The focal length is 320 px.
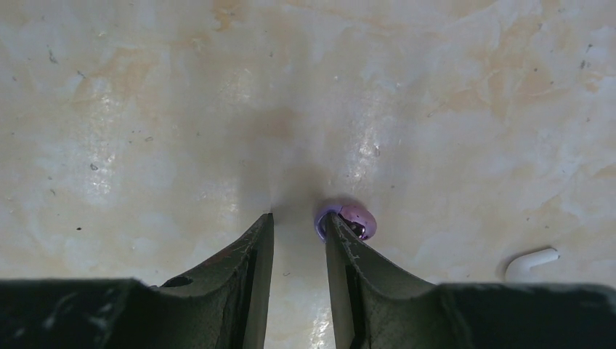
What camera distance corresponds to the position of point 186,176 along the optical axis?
0.470ft

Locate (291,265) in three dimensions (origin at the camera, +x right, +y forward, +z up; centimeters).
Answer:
(-0.9, 16.1, -4.5)

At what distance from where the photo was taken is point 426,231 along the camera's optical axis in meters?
0.161

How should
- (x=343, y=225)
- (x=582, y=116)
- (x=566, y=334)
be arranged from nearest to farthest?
(x=566, y=334) < (x=343, y=225) < (x=582, y=116)

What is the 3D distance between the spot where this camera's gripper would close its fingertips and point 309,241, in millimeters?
16

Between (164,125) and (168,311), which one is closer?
(168,311)

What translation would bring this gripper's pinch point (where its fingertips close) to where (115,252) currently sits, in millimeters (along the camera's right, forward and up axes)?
(-90, 3, -17)

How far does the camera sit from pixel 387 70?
136mm

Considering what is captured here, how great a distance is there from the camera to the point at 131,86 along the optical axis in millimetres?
130

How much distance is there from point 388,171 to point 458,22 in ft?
0.231

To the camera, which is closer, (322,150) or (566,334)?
(566,334)

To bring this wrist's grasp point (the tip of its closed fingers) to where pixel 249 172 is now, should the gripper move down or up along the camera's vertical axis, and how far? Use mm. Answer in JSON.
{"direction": "up", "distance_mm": 22}

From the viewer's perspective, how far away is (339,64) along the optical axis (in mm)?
134

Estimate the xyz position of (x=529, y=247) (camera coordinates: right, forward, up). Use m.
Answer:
(0.120, 0.169, -0.039)

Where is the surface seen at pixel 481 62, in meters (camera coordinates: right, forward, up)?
(0.077, 0.138, 0.050)

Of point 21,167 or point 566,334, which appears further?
point 21,167

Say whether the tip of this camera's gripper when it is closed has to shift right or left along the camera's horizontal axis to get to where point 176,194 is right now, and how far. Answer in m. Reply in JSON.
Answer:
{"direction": "left", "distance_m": 0.057}

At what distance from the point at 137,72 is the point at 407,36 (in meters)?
0.114

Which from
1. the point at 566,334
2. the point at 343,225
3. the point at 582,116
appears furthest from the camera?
the point at 582,116

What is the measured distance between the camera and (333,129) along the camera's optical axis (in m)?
0.142

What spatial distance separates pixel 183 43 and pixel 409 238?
138 millimetres

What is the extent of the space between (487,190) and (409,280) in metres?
0.106

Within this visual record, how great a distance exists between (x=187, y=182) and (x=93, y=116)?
47 mm

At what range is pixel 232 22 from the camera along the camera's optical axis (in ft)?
0.413

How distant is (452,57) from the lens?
13.6 centimetres

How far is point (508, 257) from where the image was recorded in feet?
0.556

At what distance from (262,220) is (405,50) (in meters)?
0.095
